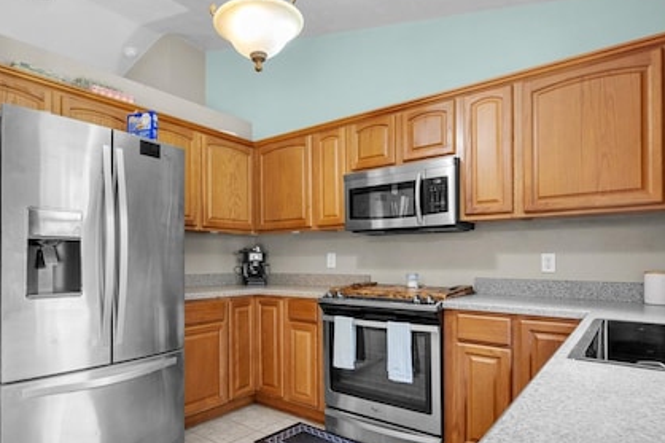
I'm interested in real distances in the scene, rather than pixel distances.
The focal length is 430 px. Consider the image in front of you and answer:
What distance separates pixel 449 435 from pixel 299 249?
2.00 metres

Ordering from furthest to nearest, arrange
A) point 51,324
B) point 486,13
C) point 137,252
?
1. point 486,13
2. point 137,252
3. point 51,324

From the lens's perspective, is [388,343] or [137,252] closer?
[137,252]

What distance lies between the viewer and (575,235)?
2.85 metres

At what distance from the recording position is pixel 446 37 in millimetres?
3341

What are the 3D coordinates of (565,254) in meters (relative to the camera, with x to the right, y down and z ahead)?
(1.40, 0.22, 2.86)

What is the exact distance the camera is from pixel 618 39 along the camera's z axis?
111 inches

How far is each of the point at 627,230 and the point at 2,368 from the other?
3.32 m

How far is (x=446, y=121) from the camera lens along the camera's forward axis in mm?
3005

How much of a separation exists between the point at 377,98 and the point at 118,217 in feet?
7.48

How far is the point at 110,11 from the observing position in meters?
3.54

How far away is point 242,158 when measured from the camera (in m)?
3.80

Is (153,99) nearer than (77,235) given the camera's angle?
No

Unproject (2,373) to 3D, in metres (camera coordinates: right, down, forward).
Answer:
(-1.43, 0.65, 1.63)

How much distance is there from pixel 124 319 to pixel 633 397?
2062 mm

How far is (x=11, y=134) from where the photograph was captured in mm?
1750

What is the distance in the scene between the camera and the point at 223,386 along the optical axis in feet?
10.0

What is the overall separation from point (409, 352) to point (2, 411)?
2115 millimetres

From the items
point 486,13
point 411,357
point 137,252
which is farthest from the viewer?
point 486,13

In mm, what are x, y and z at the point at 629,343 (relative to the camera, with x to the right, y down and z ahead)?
(1211, 519, 1937)

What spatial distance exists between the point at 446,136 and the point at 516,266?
3.17 feet

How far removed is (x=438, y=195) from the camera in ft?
9.57

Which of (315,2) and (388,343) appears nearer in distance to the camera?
(388,343)
